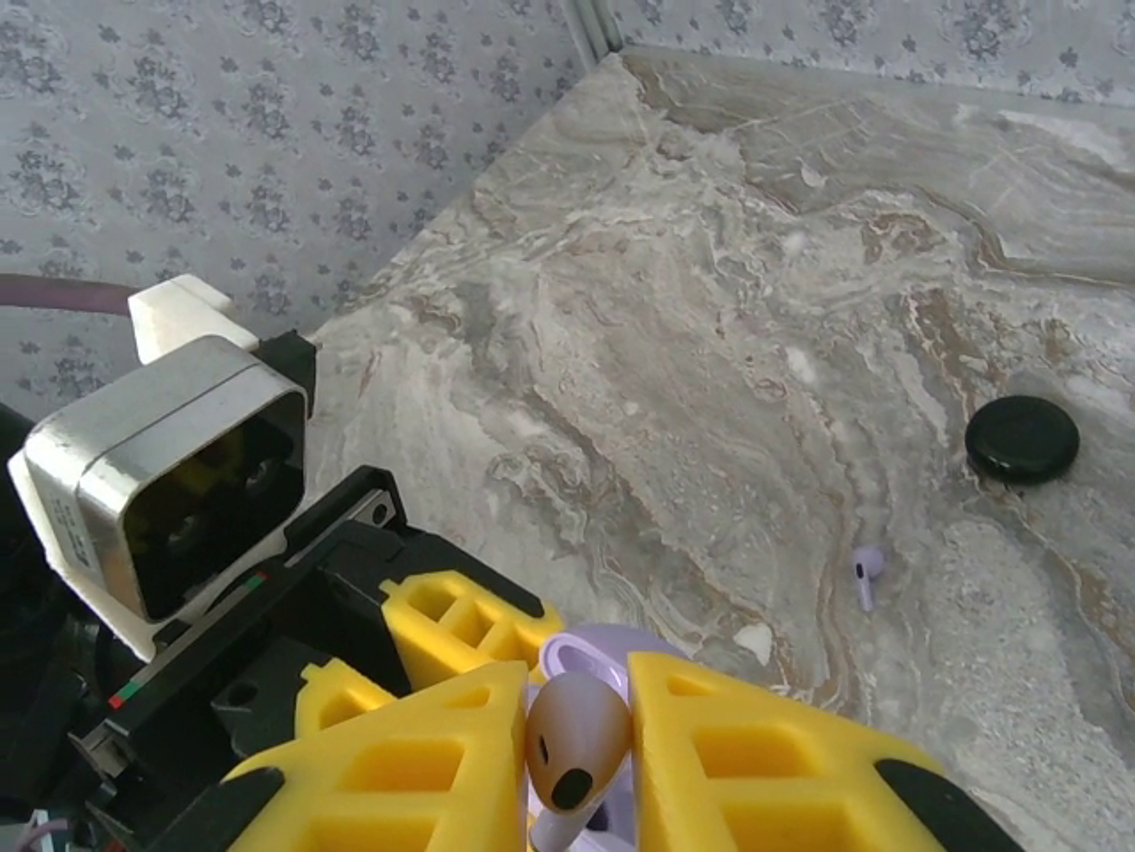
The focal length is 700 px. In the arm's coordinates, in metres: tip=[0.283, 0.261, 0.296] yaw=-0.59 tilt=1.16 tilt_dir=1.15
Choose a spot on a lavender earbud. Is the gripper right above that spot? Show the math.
Lavender earbud: pixel (571, 742)
Going straight down, the gripper lands at: (578, 688)
Error right in the image ≈ 0.003 m
Error up in the image ≈ -0.009 m
Image right, in the arm's axes = (cos(yaw), sin(yaw)) = (cos(-0.59), sin(-0.59)) = (0.831, -0.556)
Image up, in the arm's axes = (-sin(yaw), cos(yaw)) = (0.556, 0.831)
Move = error right · image right + error up · image up = 0.003 · (0.831, -0.556) + (-0.009) · (0.556, 0.831) = (-0.003, -0.009) m
New position = tip + move = (0.283, 0.261) + (-0.003, -0.009) = (0.280, 0.252) m
Length of the move = √((-0.003)² + (-0.009)²) = 0.009 m
Lined up (within 0.02 m)? 0.009 < 0.02, so yes
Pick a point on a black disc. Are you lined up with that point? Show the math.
Black disc: pixel (1022, 439)
Going straight down, the gripper lands at: (578, 688)
Error right in the image ≈ 0.143 m
Error up in the image ≈ 0.176 m
Image right, in the arm's axes = (cos(yaw), sin(yaw)) = (cos(-0.59), sin(-0.59)) = (0.831, -0.556)
Image up, in the arm's axes = (-sin(yaw), cos(yaw)) = (0.556, 0.831)
Move = error right · image right + error up · image up = 0.143 · (0.831, -0.556) + 0.176 · (0.556, 0.831) = (0.217, 0.067) m
New position = tip + move = (0.283, 0.261) + (0.217, 0.067) = (0.500, 0.328) m
Length of the move = √(0.217² + 0.067²) = 0.227 m
Lined up (within 0.02 m)? 0.227 ≥ 0.02, so no
